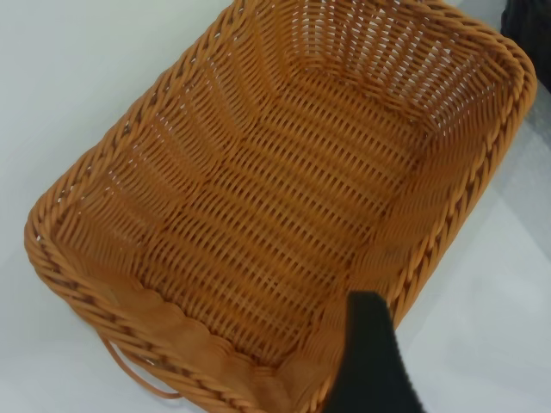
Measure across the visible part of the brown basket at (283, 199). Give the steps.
True size ≈ 24.4 cm
Edge pixels: (170, 68), (416, 295)
Apparent size = √((416 − 170)² + (295 − 68)²) = 335 px
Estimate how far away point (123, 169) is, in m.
0.394
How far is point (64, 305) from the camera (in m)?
0.415
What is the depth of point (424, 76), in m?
0.428
